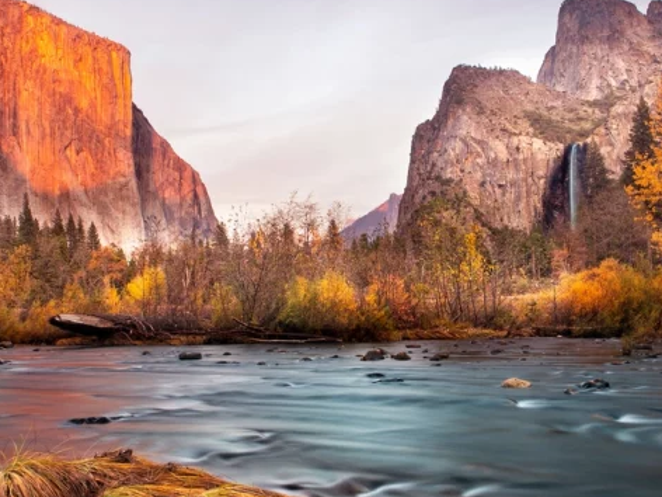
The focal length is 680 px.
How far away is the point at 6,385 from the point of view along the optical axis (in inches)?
550

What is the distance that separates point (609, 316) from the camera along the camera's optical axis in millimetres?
28085

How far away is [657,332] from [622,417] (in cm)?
1965

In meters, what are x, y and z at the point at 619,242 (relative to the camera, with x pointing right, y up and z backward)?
(28.77, 0.61, -68.70)

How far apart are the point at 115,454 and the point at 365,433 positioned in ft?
11.5

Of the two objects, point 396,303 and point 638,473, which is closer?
point 638,473

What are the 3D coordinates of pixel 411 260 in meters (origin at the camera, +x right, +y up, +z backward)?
(4.05, -0.61, -34.35)

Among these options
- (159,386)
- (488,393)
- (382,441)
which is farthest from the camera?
(159,386)

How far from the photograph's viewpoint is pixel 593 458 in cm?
666

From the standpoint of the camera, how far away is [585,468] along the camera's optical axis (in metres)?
6.21

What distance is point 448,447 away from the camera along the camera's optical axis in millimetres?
7258

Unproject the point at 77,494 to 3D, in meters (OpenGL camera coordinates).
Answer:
(-1.69, -1.64, -4.47)

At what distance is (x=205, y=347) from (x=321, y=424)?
1887 cm

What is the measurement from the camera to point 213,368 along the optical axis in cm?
1787

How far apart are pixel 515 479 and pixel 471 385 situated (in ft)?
23.8

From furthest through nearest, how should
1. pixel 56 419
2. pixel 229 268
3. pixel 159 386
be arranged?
pixel 229 268
pixel 159 386
pixel 56 419

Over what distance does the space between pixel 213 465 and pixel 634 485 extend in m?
3.67

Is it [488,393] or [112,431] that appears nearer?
[112,431]

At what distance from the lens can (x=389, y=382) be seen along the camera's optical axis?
13.7m

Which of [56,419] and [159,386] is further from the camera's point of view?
[159,386]

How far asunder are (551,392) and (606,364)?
5.82 metres

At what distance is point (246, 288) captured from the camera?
28153 mm

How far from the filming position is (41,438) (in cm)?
766
